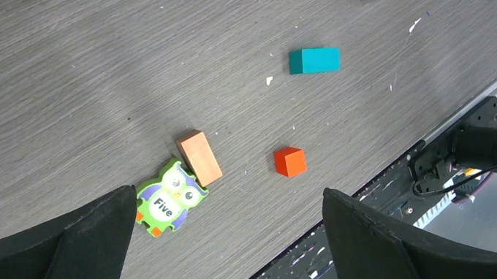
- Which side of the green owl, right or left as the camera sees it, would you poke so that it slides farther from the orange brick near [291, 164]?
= right
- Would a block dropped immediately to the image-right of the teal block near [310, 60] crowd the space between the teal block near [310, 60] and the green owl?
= no
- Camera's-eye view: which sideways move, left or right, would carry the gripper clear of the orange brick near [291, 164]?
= left
